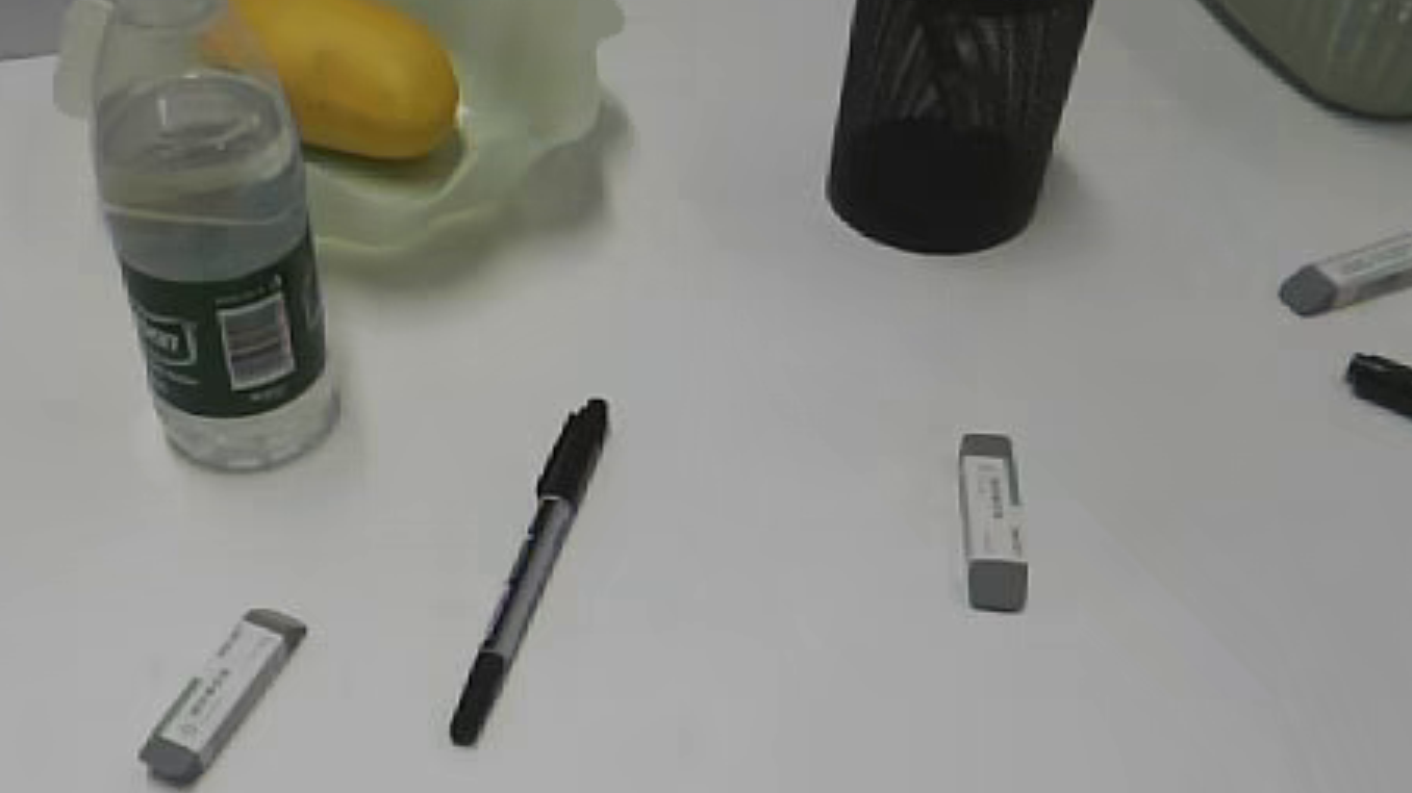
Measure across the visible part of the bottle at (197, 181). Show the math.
True size ~ 5.7 cm
Endpoints: (100, 196), (300, 166)
Size in pixels = sqrt((300 - 100)**2 + (196 - 166)**2) = 202 px
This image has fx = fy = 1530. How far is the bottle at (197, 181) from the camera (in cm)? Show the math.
Depth = focal length * true size / size in pixels = 1530 * 5.7 / 202 = 43.2 cm
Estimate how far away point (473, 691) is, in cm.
42.8
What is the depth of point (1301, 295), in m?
0.530
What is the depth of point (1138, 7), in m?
0.668
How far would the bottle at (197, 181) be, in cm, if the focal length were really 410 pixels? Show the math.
Depth = focal length * true size / size in pixels = 410 * 5.7 / 202 = 11.6 cm
